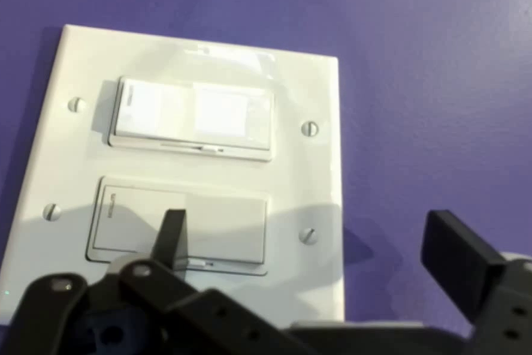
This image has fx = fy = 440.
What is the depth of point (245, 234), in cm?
16.5
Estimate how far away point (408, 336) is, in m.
0.092
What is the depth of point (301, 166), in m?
0.178
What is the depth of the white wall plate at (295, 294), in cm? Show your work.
Actual size ≈ 12.4 cm
Opposite edges: (26, 174), (340, 177)
Apparent size = √((340 − 26)² + (177 − 174)²) = 314 px
Depth = focal length × actual size / apparent size = 440 × 12.4 / 314 = 17.4 cm
